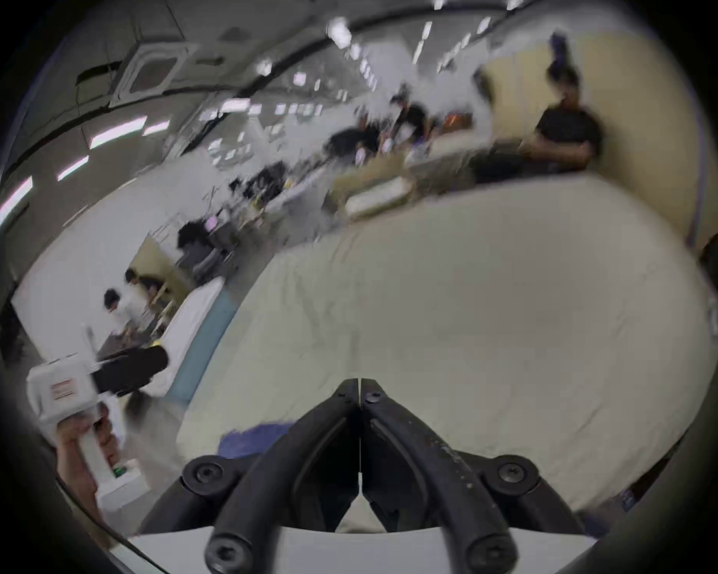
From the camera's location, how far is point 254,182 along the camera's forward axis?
17.968ft

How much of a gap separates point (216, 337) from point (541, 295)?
119.3cm

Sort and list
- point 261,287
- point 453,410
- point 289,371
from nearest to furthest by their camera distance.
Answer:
point 453,410 → point 289,371 → point 261,287

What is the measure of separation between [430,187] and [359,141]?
1628 millimetres

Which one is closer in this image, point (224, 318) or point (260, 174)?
point (224, 318)

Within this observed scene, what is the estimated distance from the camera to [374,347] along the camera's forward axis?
529 millimetres

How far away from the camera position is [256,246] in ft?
12.61

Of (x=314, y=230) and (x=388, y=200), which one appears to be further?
(x=314, y=230)

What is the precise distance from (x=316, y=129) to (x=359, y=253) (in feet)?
24.31

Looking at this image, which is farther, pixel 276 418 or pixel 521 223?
pixel 521 223

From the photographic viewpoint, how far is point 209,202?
442.9 cm

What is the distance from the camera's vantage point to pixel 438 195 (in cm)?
186.2

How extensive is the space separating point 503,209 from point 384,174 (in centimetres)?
71.9

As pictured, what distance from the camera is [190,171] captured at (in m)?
4.20

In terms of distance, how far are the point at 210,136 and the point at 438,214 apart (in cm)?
801.1

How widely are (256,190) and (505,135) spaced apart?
6.07 m

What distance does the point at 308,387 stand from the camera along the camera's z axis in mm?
513

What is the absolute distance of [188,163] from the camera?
163.27 inches

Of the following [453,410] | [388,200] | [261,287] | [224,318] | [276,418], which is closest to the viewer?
[453,410]

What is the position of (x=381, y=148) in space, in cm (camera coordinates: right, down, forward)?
(30.8, -192.2, 263.0)

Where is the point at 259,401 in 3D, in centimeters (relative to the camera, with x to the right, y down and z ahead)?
(-28.5, 32.7, 53.1)

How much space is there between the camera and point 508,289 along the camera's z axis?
469 mm

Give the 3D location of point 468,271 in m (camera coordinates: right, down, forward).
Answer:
(0.310, -0.044, 0.572)
